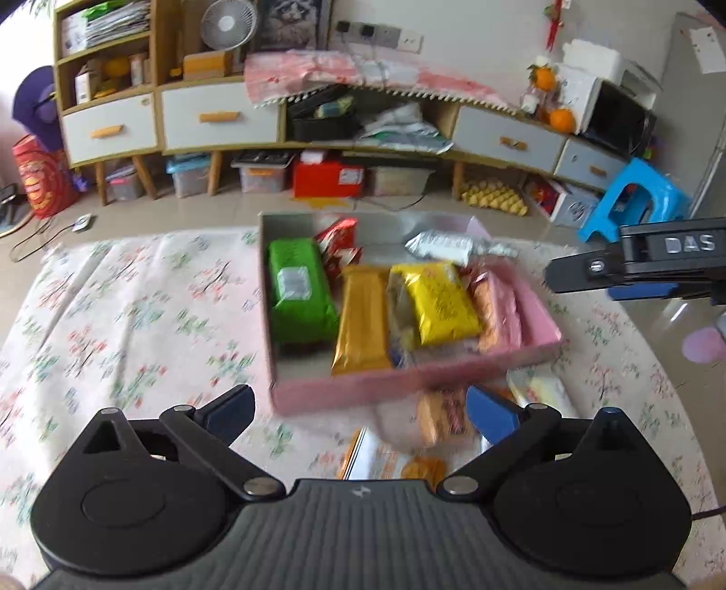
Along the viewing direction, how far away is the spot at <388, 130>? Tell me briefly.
Approximately 0.944 meters.
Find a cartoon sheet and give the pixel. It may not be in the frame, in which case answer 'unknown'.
unknown
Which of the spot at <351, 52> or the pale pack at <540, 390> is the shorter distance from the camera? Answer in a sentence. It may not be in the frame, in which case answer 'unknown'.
Pretty sure it's the pale pack at <540, 390>.
